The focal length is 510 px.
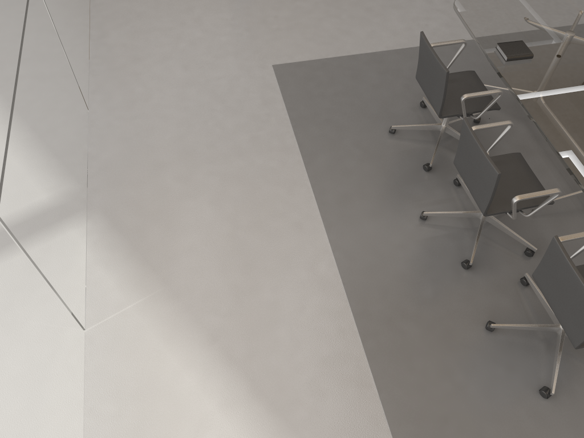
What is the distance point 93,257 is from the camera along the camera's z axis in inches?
124

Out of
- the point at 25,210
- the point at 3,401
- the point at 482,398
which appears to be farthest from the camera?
the point at 482,398

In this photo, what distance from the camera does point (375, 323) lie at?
2920 millimetres

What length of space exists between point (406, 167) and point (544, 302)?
1.29 metres

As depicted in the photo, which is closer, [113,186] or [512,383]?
[512,383]

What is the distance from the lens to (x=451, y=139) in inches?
150

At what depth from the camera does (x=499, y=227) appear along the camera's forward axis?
3236mm

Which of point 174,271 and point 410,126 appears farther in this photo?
point 410,126

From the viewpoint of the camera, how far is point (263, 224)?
3.32 meters

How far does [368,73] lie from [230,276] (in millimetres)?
2207

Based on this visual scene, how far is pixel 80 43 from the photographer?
4.08 metres

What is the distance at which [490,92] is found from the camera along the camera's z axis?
3155mm

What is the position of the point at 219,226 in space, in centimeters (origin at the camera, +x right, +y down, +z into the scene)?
(-47, 5, 331)

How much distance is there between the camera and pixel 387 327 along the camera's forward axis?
2905mm

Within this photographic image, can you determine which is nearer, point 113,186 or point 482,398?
point 482,398

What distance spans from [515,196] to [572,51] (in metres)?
1.33

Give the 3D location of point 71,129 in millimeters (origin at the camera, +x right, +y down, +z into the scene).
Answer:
(-1447, -584, 3311)

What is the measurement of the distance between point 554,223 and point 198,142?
8.36 ft

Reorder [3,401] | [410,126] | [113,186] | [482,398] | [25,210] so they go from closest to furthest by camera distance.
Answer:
[3,401] → [25,210] → [482,398] → [113,186] → [410,126]

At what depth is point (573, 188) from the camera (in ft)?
11.6

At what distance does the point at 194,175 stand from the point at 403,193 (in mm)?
1467

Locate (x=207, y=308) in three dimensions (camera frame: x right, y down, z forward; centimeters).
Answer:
(-49, 53, 296)

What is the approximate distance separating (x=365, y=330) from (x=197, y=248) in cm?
116
